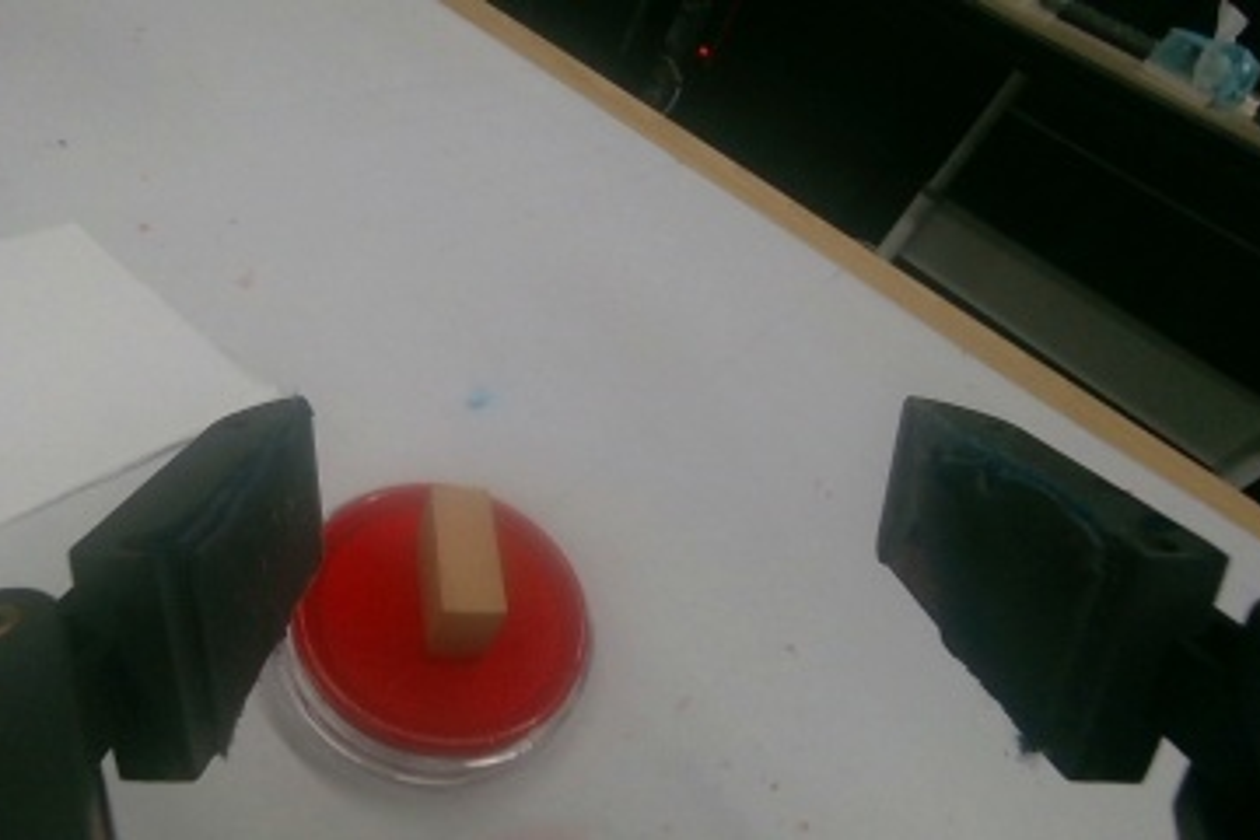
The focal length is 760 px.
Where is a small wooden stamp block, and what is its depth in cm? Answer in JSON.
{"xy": [463, 568], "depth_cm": 17.4}
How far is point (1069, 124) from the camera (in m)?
1.36
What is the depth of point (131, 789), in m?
0.16
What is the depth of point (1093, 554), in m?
0.07
